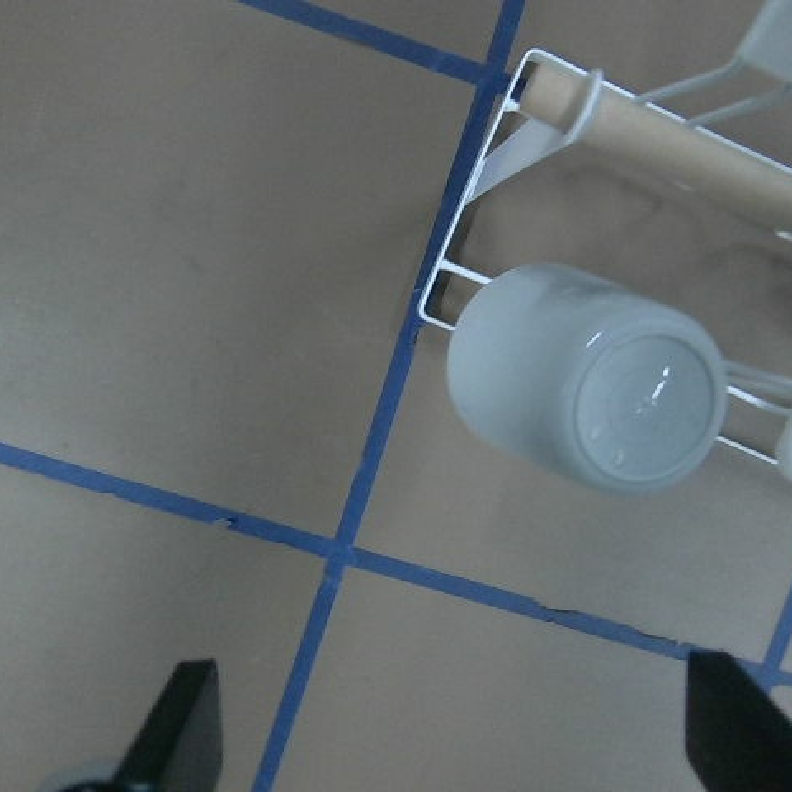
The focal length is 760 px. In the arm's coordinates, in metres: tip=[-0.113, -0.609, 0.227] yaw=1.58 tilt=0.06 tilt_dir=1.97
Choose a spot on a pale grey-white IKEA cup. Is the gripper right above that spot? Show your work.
Pale grey-white IKEA cup: at (583, 378)
Spot straight below the gripper: (392, 484)
Error right in the image ≈ 0.047 m
Error up in the image ≈ 0.060 m
Image right, in the arm's axes = (cos(yaw), sin(yaw)) = (cos(1.58), sin(1.58)) = (-0.009, 1.000)
Image up, in the arm's axes = (-sin(yaw), cos(yaw)) = (-1.000, -0.009)
Move = error right * image right + error up * image up = 0.047 * (-0.009, 1.000) + 0.060 * (-1.000, -0.009) = (-0.060, 0.046) m
New position = tip + move = (-0.113, -0.609) + (-0.060, 0.046) = (-0.173, -0.563) m
Distance to move = sqrt((-0.060)^2 + 0.046^2) = 0.076 m
Lined up (within 0.02 m)? 0.076 >= 0.02, so no
